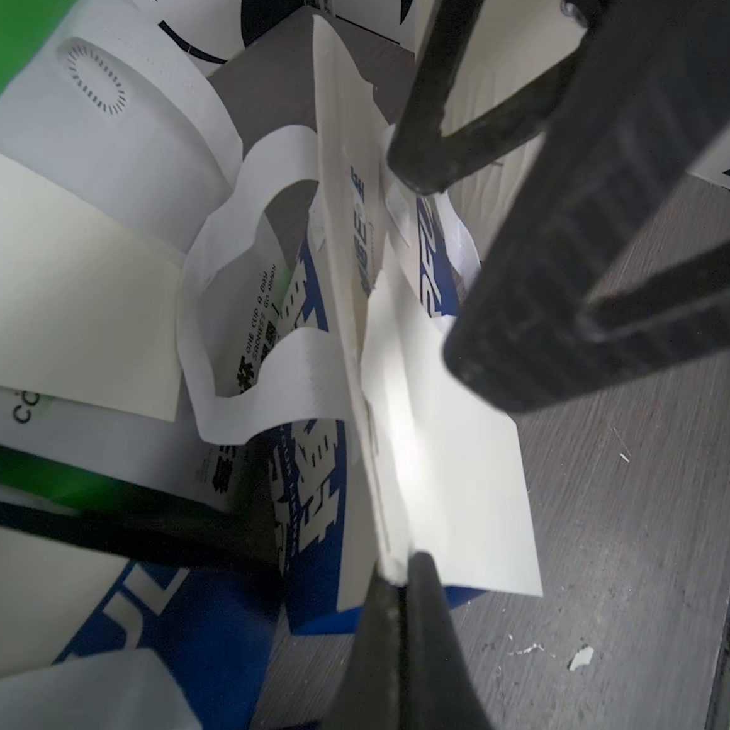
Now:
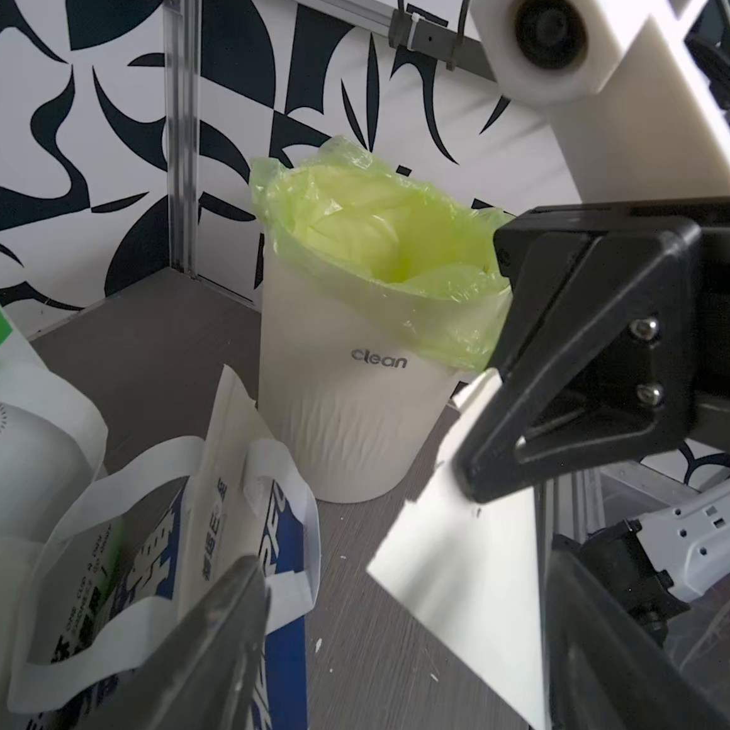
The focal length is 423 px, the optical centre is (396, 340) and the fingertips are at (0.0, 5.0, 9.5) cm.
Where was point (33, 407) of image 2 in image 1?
[142, 67]
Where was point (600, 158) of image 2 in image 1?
out of view
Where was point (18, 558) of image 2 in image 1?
[166, 258]
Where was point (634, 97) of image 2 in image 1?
out of view
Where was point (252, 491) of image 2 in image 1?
[396, 204]
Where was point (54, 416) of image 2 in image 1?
[171, 90]
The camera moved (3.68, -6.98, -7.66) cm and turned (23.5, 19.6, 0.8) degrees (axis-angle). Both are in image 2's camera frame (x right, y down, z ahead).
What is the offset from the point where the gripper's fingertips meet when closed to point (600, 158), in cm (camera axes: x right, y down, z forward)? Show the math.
In image 1: out of view, so can't triangulate
Estimated depth ≈ 13.6 cm
Right of the camera ≈ 6.5 cm
Down from the camera ≈ -5.5 cm
From the fingertips = (right, down, depth) - fingertips = (6.5, -5.5, 13.6) - (0.0, 5.0, 9.5) = (6.5, -10.5, 4.1) cm
Between the fingers? no
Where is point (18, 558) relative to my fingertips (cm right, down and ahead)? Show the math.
In image 1: (166, 258)
Lens distortion: small, but non-square pixels can throw off triangulation
Estimated depth ≈ 22.3 cm
Right of the camera ≈ -20.0 cm
Down from the camera ≈ 10.8 cm
From the fingertips = (right, down, depth) - fingertips = (-20.0, 10.8, 22.3) - (0.0, 5.0, 9.5) = (-20.0, 5.8, 12.8) cm
Between the fingers? no
